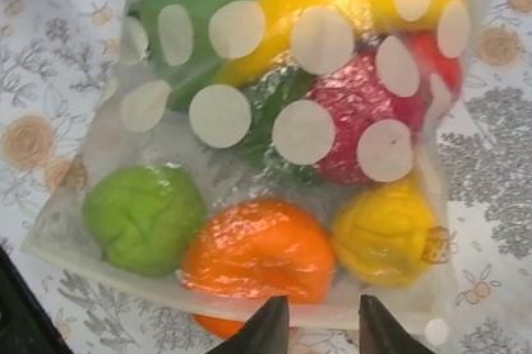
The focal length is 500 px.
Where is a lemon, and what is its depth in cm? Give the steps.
Position in the image: (384, 233)
Edges: (340, 260), (434, 215)
Span in the image = √((434 - 340)² + (260 - 215)²) = 104 px
True span ≈ 5.7 cm
Depth = focal length × true span / span in the image = 500 × 5.7 / 104 = 27.4 cm
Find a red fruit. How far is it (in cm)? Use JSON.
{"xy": [352, 106], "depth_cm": 23.4}
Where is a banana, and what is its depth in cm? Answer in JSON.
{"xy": [341, 5], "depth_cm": 22.7}
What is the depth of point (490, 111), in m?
0.330
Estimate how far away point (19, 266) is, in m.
0.335
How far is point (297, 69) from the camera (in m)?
0.230
